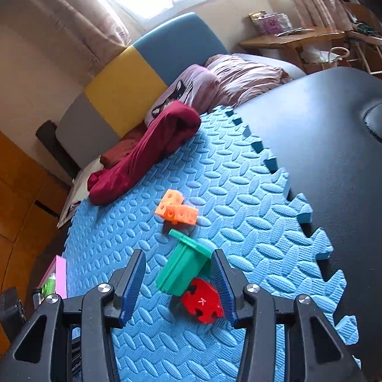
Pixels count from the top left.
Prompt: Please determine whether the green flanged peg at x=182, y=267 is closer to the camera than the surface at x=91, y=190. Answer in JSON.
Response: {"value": true}

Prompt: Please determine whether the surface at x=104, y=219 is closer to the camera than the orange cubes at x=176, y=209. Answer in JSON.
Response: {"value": false}

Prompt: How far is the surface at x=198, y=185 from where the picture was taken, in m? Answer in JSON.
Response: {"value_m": 0.265}

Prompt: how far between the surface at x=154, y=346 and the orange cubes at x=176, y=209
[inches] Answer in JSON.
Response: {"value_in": 6.7}

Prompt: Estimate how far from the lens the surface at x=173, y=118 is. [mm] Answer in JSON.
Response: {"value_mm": 303}

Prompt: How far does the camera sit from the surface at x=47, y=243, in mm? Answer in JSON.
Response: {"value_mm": 962}

